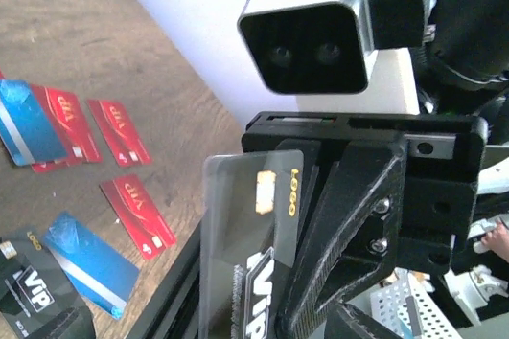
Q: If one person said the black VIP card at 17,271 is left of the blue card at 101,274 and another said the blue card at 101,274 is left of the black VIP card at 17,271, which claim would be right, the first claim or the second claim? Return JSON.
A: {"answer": "the first claim"}
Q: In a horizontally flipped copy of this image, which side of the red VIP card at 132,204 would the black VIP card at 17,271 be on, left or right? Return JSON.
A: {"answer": "right"}
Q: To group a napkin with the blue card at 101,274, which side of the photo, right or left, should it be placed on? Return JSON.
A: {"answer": "left"}
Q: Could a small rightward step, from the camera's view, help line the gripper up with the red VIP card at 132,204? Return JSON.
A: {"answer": "no"}
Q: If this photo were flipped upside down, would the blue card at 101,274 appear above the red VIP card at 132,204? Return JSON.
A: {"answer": "yes"}
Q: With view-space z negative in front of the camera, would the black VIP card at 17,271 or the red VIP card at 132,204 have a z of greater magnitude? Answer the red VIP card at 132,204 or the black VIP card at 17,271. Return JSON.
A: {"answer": "the red VIP card"}
